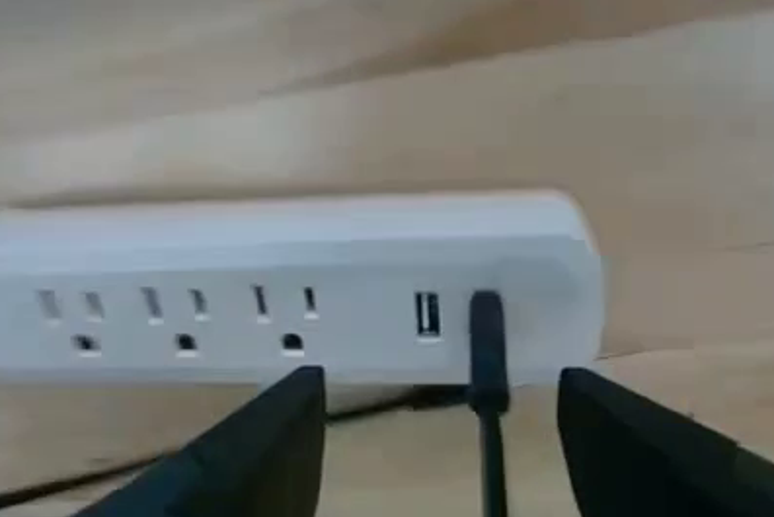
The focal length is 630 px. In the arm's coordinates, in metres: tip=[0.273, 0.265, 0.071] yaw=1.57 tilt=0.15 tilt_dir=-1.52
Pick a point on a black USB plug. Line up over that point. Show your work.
Black USB plug: at (484, 342)
Spot straight below the gripper: (458, 289)
Error right in the image: about 0.007 m
Error up in the image: about -0.007 m
Image right, in the arm's axes = (cos(yaw), sin(yaw)) = (cos(1.57), sin(1.57)) = (0.001, 1.000)
Image up, in the arm's axes = (-sin(yaw), cos(yaw)) = (-1.000, 0.001)
Move = error right * image right + error up * image up = 0.007 * (0.001, 1.000) + (-0.007) * (-1.000, 0.001) = (0.007, 0.007) m
New position = tip + move = (0.273, 0.265) + (0.007, 0.007) = (0.280, 0.272) m
Length of the move = sqrt(0.007^2 + 0.007^2) = 0.010 m
Lined up already (within 0.02 m)? 0.010 < 0.02, so yes
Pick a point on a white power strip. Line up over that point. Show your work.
White power strip: at (266, 289)
Spot straight below the gripper: (458, 289)
Error right in the image: about -0.050 m
Error up in the image: about -0.002 m
Image right, in the arm's axes = (cos(yaw), sin(yaw)) = (cos(1.57), sin(1.57)) = (0.001, 1.000)
Image up, in the arm's axes = (-sin(yaw), cos(yaw)) = (-1.000, 0.001)
Move = error right * image right + error up * image up = -0.050 * (0.001, 1.000) + (-0.002) * (-1.000, 0.001) = (0.002, -0.050) m
New position = tip + move = (0.273, 0.265) + (0.002, -0.050) = (0.275, 0.215) m
Length of the move = sqrt(0.002^2 + (-0.050)^2) = 0.050 m
Lined up already (within 0.02 m)? 0.050 >= 0.02, so no
